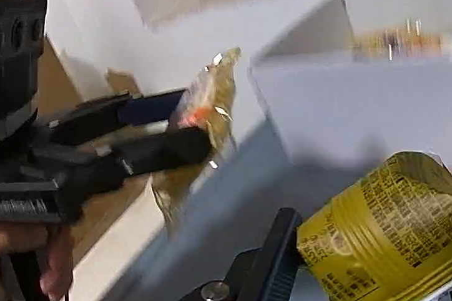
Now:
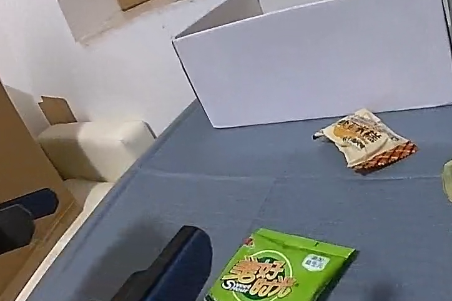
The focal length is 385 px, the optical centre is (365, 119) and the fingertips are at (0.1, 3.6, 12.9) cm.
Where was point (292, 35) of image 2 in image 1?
[388, 89]
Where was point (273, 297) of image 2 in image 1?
out of view
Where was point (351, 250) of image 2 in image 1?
out of view
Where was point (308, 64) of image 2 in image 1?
[406, 114]
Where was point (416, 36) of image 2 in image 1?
out of view
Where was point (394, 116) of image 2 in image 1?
out of view
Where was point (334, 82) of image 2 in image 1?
[432, 132]
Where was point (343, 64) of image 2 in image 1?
[447, 120]
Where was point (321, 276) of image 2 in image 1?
out of view
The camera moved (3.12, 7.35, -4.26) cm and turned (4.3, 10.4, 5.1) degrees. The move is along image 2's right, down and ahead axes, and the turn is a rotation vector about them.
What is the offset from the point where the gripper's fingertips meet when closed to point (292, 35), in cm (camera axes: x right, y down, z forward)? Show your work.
Same point in image 1: (388, 89)
Lens distortion: small
With the camera's turn undone = (388, 89) rotated by (-4.3, -10.4, -5.1) degrees = (316, 119)
Shift in y = 119 − 35 = 84 px
Pixels from centre = 119 − 119 = 0 px
Depth = (focal length × move down − pixels from centre × move ahead) / shift = (385 × 7.35 − 0 × (-4.26)) / 84 = (2829.75 − 0) / 84 = 2829.75 / 84 = 33.7 cm
Right of the camera ≈ -6.6 cm
Down from the camera ≈ -7.5 cm
Offset = (right, down, depth) − fingertips = (-6.6, -7.5, 33.7) − (0.1, 3.6, 12.9) = (-6.7, -11.1, 20.8) cm
If I closed now, would that point be between the fingertips? no
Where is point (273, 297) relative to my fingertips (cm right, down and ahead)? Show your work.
Same point in image 1: out of view, so can't triangulate
Estimated depth ≈ 21.0 cm
Right of the camera ≈ -5.6 cm
Down from the camera ≈ 10.8 cm
Offset = (right, down, depth) − fingertips = (-5.6, 10.8, 21.0) − (0.1, 3.6, 12.9) = (-5.7, 7.2, 8.1) cm
If I closed now, would that point be between the fingertips? no
